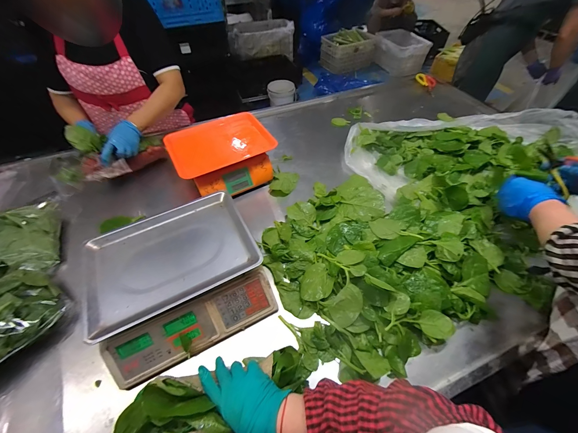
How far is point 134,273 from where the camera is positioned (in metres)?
0.53

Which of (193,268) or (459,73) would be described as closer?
(193,268)

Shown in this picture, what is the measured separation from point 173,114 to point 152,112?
0.610 ft

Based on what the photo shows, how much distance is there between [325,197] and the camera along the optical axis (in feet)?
2.38

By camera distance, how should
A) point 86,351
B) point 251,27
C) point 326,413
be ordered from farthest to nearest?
point 251,27, point 86,351, point 326,413

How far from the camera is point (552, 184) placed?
1.975 ft

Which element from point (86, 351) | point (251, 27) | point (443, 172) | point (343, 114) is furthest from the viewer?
point (251, 27)

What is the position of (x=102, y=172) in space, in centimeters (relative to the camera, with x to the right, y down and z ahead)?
(-55.1, -13.0, 73.5)

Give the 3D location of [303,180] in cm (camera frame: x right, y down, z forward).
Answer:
(4.9, -12.2, 83.6)

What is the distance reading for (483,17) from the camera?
3.995 ft

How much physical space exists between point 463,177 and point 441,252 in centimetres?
32.3

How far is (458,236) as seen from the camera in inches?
24.12

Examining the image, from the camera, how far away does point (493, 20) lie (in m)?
1.15

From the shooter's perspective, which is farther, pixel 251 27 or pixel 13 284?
pixel 251 27

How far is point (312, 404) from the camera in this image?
0.33 m

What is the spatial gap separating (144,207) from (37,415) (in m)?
0.56

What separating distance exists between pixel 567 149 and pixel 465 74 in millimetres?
765

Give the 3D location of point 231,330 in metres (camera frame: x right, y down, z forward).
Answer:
(-0.123, 0.243, 0.528)

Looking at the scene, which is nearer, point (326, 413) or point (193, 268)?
point (326, 413)

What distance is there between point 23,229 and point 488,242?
1.19m

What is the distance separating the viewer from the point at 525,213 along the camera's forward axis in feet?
1.72

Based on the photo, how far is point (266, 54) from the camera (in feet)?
7.46

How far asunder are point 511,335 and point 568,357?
0.08 m
